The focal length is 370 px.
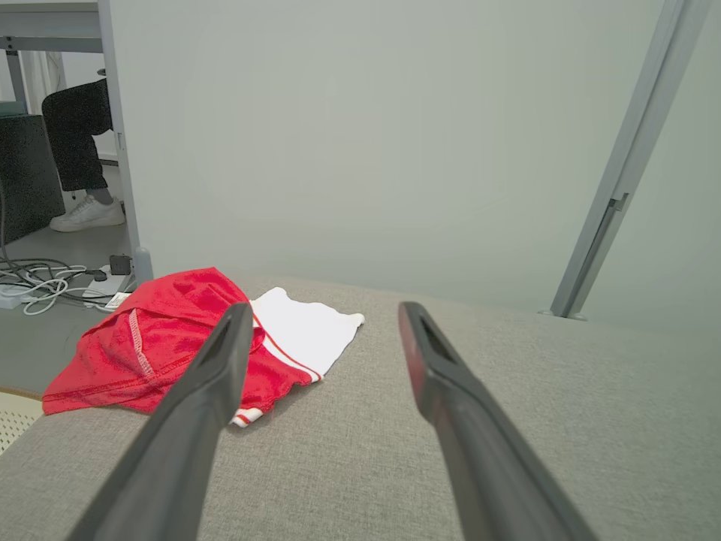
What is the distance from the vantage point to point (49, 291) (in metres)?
1.07

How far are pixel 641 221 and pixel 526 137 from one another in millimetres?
281

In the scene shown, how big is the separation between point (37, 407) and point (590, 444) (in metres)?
0.75

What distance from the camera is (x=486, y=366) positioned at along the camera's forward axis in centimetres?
37.6

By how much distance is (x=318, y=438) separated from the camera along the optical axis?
10.75 inches

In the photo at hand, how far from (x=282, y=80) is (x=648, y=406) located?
729mm

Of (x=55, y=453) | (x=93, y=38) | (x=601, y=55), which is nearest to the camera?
(x=55, y=453)

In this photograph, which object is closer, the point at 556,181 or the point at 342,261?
the point at 556,181

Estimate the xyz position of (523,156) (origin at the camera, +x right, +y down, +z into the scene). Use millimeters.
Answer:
(300, -210, 710)

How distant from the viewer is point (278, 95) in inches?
28.03

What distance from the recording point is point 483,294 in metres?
0.82

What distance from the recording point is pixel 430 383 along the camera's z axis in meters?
0.08

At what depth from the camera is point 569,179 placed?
71.6cm

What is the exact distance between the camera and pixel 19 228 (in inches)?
56.34

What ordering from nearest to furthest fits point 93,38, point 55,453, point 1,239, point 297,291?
point 55,453 < point 297,291 < point 93,38 < point 1,239

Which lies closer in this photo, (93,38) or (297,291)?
(297,291)

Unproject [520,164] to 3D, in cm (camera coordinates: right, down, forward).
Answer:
(29.8, -19.7, 71.5)

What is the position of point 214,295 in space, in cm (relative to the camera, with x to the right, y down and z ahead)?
(-14.6, 2.5, 36.0)

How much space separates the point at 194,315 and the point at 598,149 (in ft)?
2.40

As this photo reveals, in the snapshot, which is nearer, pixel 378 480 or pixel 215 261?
pixel 378 480

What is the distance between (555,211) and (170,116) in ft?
2.61

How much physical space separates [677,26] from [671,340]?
19.99 inches

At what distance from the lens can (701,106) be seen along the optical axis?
2.124ft
